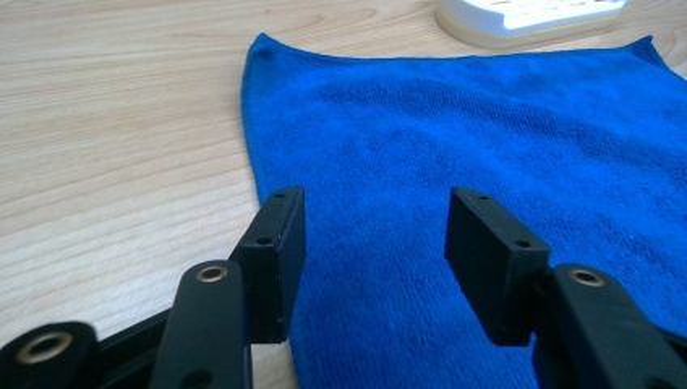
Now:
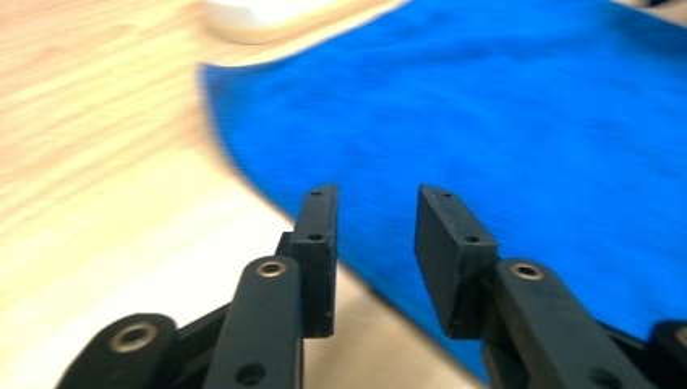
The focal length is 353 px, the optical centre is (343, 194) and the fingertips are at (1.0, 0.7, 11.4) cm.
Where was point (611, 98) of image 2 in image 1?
out of view
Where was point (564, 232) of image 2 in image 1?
out of view
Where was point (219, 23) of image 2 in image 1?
[454, 22]
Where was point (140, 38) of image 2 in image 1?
[388, 21]
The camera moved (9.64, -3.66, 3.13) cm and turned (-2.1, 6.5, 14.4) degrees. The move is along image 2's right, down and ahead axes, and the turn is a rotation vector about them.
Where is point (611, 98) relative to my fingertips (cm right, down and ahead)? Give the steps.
Match in image 1: out of view, so can't triangulate
Depth by eye ≈ 20.2 cm
Right of the camera ≈ 15.5 cm
Down from the camera ≈ -5.6 cm
Offset = (right, down, depth) − fingertips = (15.5, -5.6, 20.2) − (1.0, 0.7, 11.4) = (14.5, -6.3, 8.8) cm
Is that point where the fingertips would close? no
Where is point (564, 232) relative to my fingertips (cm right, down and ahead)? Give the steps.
Match in image 1: out of view, so can't triangulate
Depth by eye ≈ 15.0 cm
Right of the camera = (x − centre x) × depth ÷ focal length = (564 − 343) × 15.0 ÷ 353 = 9.4 cm
Down from the camera = (y − centre y) × depth ÷ focal length = (232 − 194) × 15.0 ÷ 353 = 1.6 cm
Offset = (right, down, depth) − fingertips = (9.4, 1.6, 15.0) − (1.0, 0.7, 11.4) = (8.4, 0.9, 3.6) cm
Is that point where the fingertips would close? no
